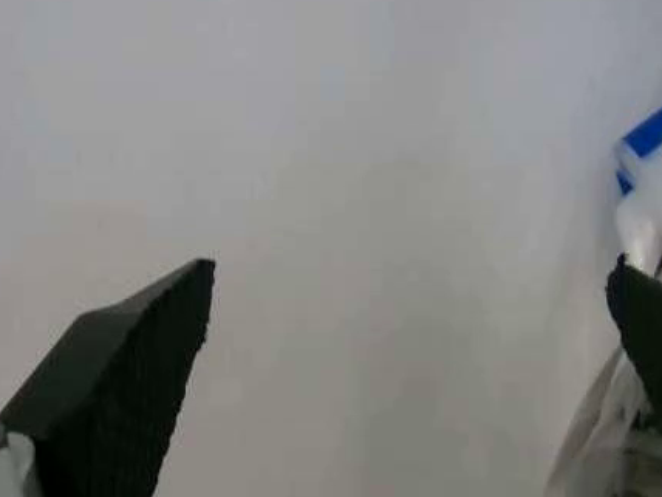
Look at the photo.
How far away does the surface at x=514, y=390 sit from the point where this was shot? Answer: ~0.472 meters
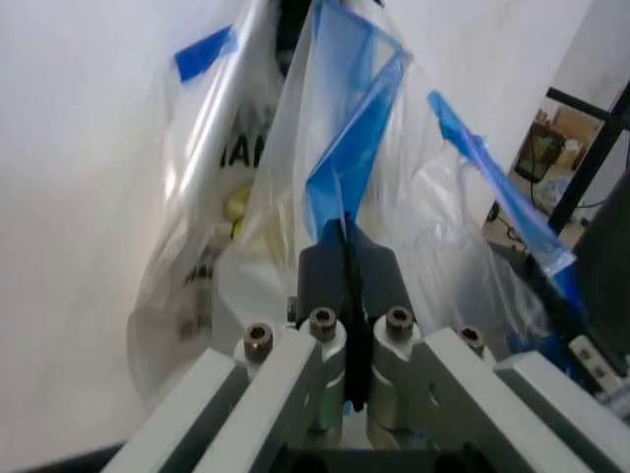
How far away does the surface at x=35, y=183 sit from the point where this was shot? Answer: ~0.293 meters
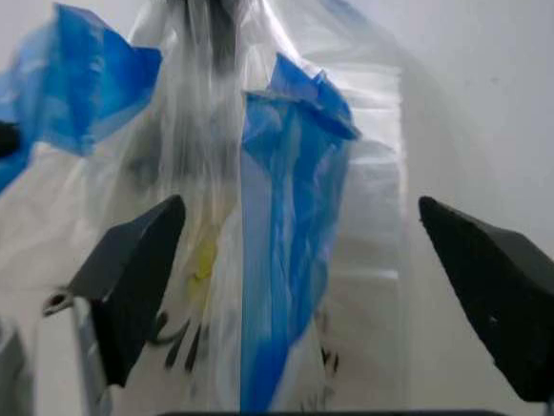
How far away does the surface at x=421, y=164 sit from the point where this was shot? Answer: ~0.278 meters
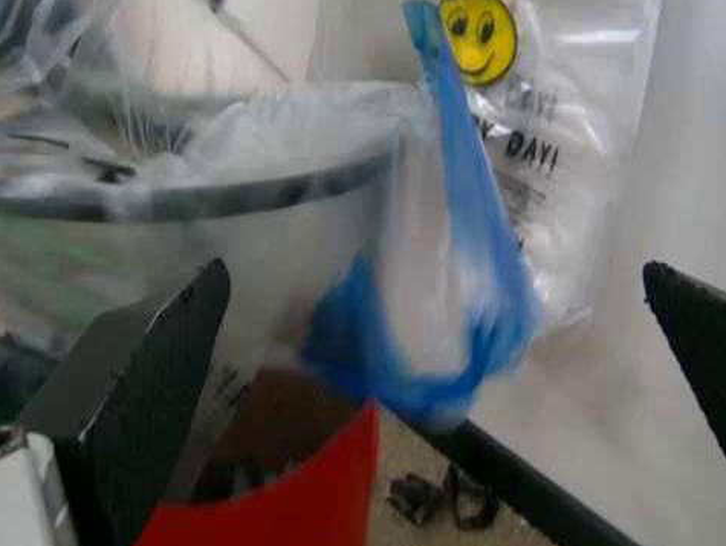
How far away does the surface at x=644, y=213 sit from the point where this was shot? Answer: ~0.382 meters
